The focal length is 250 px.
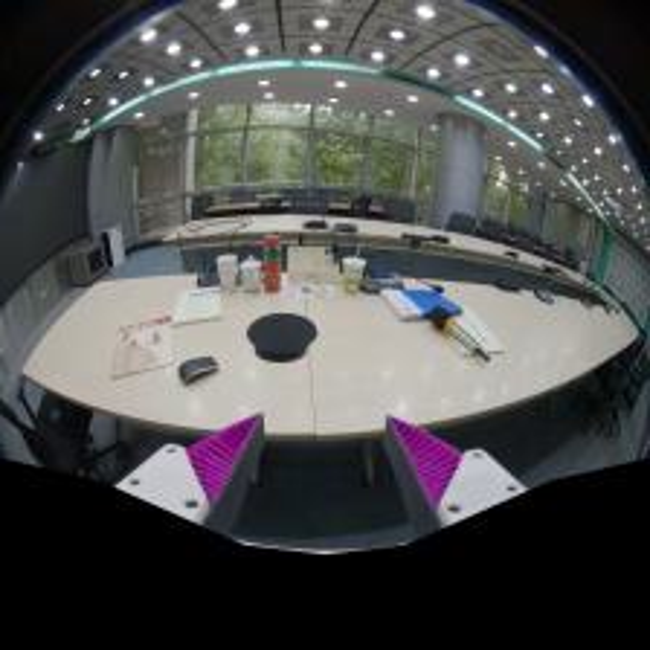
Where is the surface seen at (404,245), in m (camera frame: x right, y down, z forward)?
(0.711, -0.709, 2.128)

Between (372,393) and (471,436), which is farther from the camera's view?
(471,436)

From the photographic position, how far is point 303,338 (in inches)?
28.97

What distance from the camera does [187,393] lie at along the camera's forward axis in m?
0.517

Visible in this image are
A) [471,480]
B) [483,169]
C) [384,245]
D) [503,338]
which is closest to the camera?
[471,480]

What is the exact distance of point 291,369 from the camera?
62.5 cm

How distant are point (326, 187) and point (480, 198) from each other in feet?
10.630

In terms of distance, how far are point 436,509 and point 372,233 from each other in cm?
225.4

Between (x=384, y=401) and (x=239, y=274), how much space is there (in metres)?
0.804

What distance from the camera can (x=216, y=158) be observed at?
4172 millimetres

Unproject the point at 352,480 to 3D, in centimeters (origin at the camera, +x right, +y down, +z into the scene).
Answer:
(13.6, 78.3, 109.7)

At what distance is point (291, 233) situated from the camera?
2011mm

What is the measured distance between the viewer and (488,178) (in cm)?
457.5

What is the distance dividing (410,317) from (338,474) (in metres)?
0.858

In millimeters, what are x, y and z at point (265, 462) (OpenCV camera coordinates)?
(-310, 716, 1148)

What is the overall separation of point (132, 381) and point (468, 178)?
4.969 m

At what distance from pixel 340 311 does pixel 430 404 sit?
1.510ft

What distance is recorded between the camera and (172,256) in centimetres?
367.1

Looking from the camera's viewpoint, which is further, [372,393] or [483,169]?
[483,169]

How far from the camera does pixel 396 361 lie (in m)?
0.677

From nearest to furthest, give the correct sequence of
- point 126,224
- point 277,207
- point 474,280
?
point 474,280, point 277,207, point 126,224

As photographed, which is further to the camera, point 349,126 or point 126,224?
point 349,126

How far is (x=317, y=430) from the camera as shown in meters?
0.477
